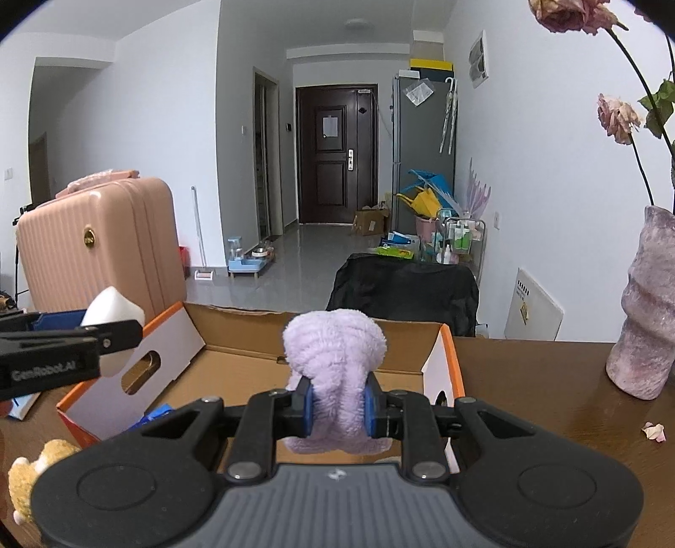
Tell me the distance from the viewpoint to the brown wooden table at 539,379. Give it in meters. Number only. 0.33
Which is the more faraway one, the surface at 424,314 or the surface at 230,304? surface at 230,304
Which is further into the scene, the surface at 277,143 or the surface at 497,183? surface at 277,143
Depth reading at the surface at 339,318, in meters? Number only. 0.15
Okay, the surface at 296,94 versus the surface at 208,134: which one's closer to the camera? surface at 208,134
